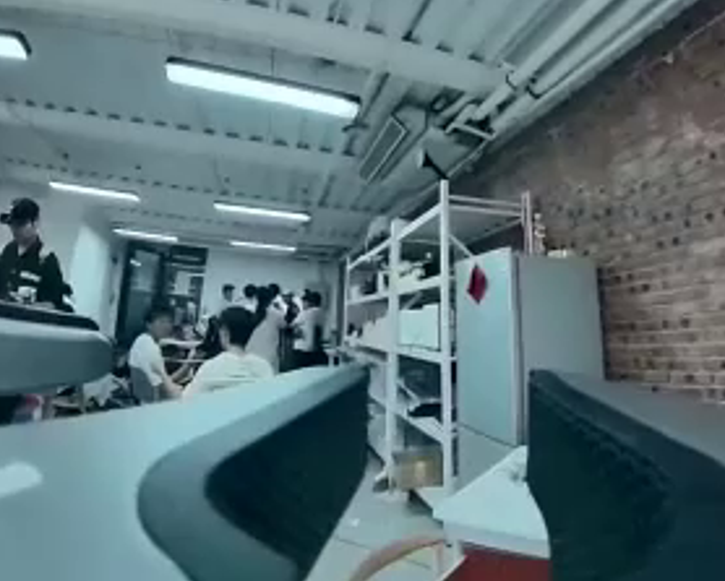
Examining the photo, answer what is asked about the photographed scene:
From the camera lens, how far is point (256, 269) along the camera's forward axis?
18.046 feet

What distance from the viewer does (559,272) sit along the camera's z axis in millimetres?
1627

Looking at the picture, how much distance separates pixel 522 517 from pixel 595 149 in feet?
5.652

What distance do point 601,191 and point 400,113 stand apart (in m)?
1.588

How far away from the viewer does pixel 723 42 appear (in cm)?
90.5

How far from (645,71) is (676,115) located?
31.3 centimetres

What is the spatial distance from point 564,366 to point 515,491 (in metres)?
0.817

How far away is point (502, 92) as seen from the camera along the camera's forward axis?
1865 millimetres

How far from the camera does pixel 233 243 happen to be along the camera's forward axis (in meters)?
5.244

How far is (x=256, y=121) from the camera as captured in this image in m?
3.321

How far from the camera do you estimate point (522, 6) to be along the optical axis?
160.7cm

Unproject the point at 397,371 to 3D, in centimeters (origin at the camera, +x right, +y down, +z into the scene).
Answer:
(24.4, 58.7, 291.9)

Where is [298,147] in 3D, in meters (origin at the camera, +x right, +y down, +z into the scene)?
(-0.678, -1.401, 3.804)

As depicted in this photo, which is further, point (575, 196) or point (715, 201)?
point (575, 196)

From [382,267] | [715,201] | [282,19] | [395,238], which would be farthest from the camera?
[382,267]

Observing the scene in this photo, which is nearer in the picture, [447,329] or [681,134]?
[681,134]

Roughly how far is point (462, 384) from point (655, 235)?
1.137 m

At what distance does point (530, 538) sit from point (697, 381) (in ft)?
3.496

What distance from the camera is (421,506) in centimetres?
240.5

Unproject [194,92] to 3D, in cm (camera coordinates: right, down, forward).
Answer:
(-142.4, -150.4, 287.6)

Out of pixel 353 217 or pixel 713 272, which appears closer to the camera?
pixel 713 272

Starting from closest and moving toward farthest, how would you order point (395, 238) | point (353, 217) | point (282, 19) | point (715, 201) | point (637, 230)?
1. point (715, 201)
2. point (637, 230)
3. point (282, 19)
4. point (395, 238)
5. point (353, 217)

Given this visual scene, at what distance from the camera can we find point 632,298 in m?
1.542
